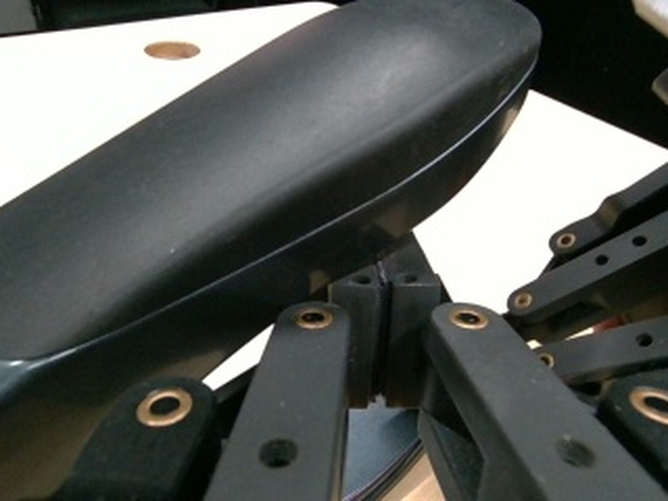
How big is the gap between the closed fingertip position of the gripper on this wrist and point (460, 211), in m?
0.173

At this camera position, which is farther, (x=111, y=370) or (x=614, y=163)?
(x=614, y=163)

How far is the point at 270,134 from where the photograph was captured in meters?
0.082

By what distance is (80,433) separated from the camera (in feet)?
0.248

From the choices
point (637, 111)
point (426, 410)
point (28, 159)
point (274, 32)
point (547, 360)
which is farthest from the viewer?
point (637, 111)

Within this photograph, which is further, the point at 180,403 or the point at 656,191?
the point at 656,191

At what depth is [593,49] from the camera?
0.961 meters

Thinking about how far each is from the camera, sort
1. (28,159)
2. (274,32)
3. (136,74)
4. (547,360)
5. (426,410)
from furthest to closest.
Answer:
(274,32), (136,74), (28,159), (547,360), (426,410)

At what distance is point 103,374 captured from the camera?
0.239 ft

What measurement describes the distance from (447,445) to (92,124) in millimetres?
311

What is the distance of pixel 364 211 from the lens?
0.270 feet

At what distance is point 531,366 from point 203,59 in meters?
0.410

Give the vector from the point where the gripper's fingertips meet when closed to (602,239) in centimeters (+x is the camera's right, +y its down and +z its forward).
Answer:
(6.6, -0.5, 1.6)

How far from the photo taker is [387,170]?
80 mm

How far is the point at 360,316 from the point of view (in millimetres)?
85

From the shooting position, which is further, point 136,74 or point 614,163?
point 136,74

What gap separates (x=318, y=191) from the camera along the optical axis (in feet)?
0.252

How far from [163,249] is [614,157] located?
372mm

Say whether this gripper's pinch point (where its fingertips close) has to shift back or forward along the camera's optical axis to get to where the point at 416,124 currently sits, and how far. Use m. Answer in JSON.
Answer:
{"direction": "back", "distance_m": 0.032}

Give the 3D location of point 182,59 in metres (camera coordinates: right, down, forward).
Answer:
(-0.133, -0.168, 0.396)

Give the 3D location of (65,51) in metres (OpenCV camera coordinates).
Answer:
(-0.227, -0.169, 0.382)

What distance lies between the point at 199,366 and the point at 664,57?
110.0 centimetres

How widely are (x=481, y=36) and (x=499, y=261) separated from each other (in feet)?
0.560

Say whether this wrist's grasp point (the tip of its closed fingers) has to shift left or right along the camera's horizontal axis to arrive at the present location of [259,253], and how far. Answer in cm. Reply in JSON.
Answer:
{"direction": "left", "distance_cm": 2.2}

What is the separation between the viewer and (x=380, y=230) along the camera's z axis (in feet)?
0.283

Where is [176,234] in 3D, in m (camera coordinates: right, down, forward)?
(-0.026, -0.003, 0.075)

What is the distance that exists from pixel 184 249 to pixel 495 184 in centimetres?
26.2
